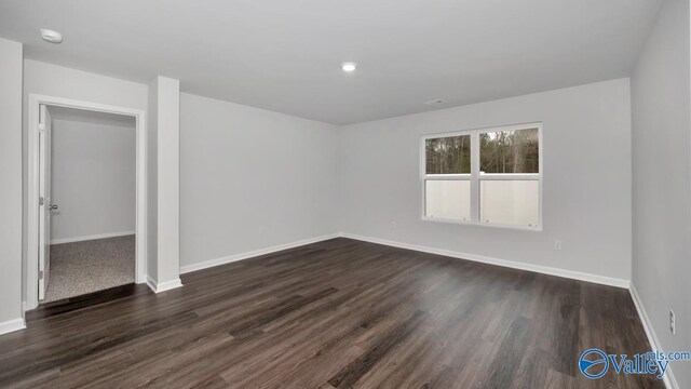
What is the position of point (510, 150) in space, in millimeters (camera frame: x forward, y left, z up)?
(4422, -2500, 664)

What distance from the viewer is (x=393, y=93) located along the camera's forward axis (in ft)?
13.5

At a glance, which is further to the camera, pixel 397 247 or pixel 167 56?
pixel 397 247

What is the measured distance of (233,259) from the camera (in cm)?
471

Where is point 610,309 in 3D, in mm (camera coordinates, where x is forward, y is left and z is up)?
(2947, -2682, -1163)

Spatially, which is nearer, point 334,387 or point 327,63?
point 334,387

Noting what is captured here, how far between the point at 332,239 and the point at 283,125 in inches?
102

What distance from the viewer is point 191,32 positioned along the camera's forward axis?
7.99 ft

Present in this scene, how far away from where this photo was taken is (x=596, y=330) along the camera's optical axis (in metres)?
2.56

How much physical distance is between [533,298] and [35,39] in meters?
5.45

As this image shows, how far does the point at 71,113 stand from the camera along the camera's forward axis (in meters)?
5.43

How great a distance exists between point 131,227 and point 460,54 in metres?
8.02

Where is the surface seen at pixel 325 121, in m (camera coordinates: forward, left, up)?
(6.16, 0.42, 1.54)

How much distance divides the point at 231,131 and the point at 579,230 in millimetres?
5169

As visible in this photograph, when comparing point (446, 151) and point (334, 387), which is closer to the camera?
point (334, 387)

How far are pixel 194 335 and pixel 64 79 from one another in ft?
10.1

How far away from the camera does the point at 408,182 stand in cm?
554

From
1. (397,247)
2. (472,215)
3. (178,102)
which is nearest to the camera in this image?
(178,102)

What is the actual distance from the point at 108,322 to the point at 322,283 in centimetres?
216

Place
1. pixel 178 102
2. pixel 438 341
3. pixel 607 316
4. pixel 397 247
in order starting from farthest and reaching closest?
pixel 397 247 > pixel 178 102 > pixel 607 316 > pixel 438 341

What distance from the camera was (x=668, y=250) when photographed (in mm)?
1943

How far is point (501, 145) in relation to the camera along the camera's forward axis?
449 centimetres

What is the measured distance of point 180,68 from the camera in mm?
3209
